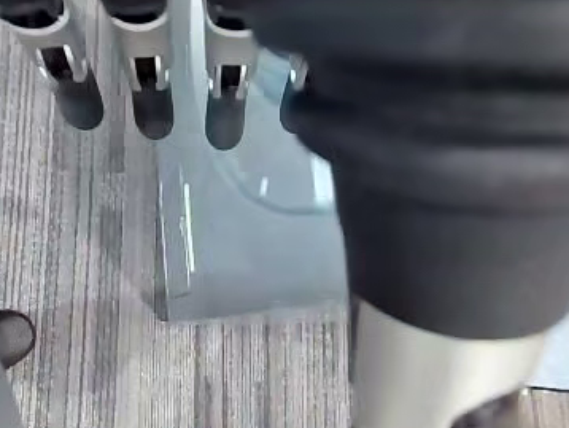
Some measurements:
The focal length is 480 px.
What distance separates the spot at pixel (62,210) from the camera? Answer in cm. 57.9
What distance separates the spot at pixel (499,319) from the camera? Answer in cm. 7.2
What distance separates the spot at pixel (127,381) from the camera? Answer in cm. 56.4
What distance separates the spot at pixel (374,363) from the camera? Answer in cm. 9.1
What distance separates the spot at pixel (453,241) from the camera? Answer in cm. 6.6
